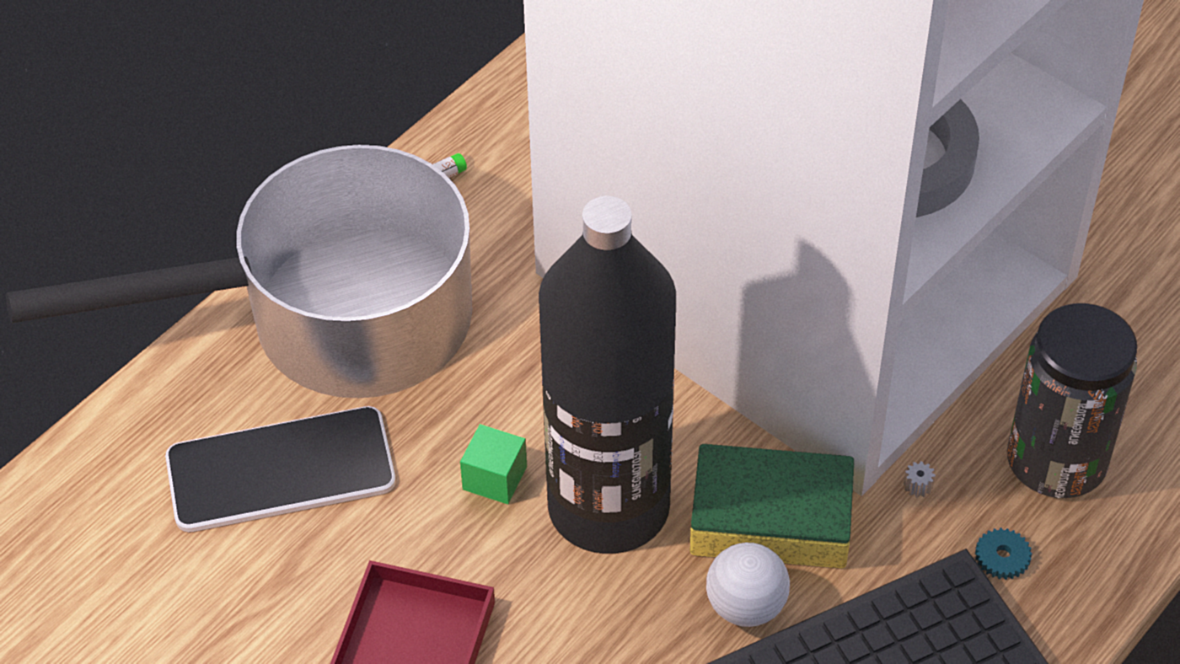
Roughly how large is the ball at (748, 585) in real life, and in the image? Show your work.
Actual size ≈ 5.6 cm
Edge pixels: (748, 543), (748, 626)
Size in pixels = 626 - 543 = 83 px
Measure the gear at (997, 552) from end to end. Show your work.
Actual size ≈ 3.9 cm
Edge pixels: (976, 546), (1030, 561)
Size in pixels = √((1030 - 976)² + (561 - 546)²) = 56 px
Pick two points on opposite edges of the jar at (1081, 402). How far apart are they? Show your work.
Actual size ≈ 7.1 cm
Edge pixels: (1021, 387), (1124, 413)
Size in pixels = √((1124 - 1021)² + (413 - 387)²) = 106 px
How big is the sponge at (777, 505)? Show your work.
Actual size ≈ 11.0 cm
Edge pixels: (694, 499), (851, 512)
Size in pixels = √((851 - 694)² + (512 - 499)²) = 158 px
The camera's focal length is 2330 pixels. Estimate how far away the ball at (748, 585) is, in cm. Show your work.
Distance from the camera = focal length × actual size / size in pixels = 2330 × 5.6 / 83 = 157.2 cm
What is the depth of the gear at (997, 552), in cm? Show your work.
Distance from the camera = focal length × actual size / size in pixels = 2330 × 3.9 / 56 = 162.3 cm
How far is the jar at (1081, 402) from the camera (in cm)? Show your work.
Distance from the camera = focal length × actual size / size in pixels = 2330 × 7.1 / 106 = 156.1 cm
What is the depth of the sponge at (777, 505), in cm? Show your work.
Distance from the camera = focal length × actual size / size in pixels = 2330 × 11.0 / 158 = 162.2 cm
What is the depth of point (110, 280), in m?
1.651
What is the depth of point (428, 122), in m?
1.898
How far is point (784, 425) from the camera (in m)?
1.678
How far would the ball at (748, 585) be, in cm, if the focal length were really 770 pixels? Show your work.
Distance from the camera = focal length × actual size / size in pixels = 770 × 5.6 / 83 = 52.0 cm
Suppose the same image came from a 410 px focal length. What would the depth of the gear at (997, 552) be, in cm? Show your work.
Distance from the camera = focal length × actual size / size in pixels = 410 × 3.9 / 56 = 28.6 cm
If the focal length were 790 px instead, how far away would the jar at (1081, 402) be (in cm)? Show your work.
Distance from the camera = focal length × actual size / size in pixels = 790 × 7.1 / 106 = 52.9 cm
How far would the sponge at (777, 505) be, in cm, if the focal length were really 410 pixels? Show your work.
Distance from the camera = focal length × actual size / size in pixels = 410 × 11.0 / 158 = 28.5 cm
